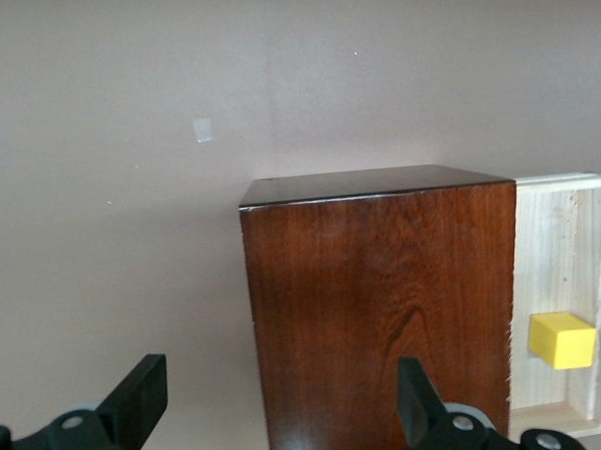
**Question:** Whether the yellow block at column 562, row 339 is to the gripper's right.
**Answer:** Yes.

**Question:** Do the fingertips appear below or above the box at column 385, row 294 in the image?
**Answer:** Below.

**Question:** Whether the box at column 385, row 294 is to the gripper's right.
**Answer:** Yes.

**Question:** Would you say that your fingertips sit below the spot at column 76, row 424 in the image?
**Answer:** No.

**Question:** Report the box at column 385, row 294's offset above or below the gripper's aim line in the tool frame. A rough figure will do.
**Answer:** Down: 3 centimetres.

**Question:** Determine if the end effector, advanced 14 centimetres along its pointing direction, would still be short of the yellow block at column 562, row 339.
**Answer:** Yes.

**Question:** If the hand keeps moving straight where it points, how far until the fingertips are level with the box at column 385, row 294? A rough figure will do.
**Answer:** Approximately 21 centimetres.

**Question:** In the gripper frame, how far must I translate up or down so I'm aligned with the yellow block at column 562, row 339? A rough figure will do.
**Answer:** Down: 11 centimetres.

